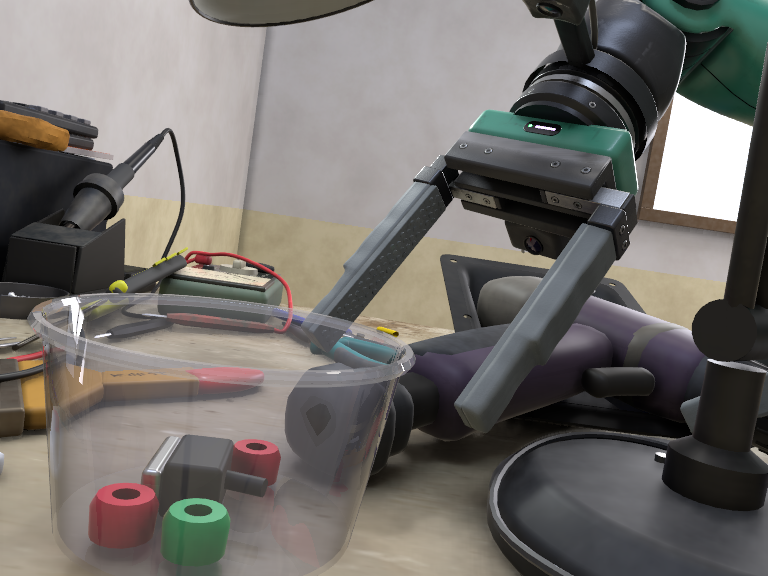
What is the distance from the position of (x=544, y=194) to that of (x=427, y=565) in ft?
0.570

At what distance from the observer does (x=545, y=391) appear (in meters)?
0.345

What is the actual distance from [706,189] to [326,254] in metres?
1.579

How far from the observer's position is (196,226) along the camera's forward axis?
7.544 feet

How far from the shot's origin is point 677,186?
2764 mm

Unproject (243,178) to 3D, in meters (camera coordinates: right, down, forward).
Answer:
(-0.580, -0.452, 2.802)

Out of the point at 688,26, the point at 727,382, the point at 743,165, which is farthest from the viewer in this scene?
the point at 743,165

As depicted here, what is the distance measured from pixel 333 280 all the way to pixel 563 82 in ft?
8.439

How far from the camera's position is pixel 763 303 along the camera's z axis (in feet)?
0.731

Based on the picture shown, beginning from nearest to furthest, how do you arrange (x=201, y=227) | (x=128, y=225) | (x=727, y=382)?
(x=727, y=382)
(x=128, y=225)
(x=201, y=227)

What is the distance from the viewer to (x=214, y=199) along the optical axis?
2.454 m

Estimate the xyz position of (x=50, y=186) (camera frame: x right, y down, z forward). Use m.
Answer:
(-0.302, -0.092, 0.615)

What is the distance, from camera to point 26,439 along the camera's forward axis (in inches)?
10.48

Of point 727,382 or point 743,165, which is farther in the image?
point 743,165

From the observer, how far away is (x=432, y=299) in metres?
2.862

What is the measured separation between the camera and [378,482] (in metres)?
0.277

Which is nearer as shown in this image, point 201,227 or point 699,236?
point 201,227

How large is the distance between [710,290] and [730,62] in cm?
270.9

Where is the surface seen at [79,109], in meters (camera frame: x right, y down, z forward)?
(-0.640, -0.375, 1.427)

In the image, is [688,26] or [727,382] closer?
[727,382]

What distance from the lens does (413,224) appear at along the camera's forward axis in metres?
0.338

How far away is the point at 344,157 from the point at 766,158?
2.693 metres

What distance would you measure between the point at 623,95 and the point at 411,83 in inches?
101.66
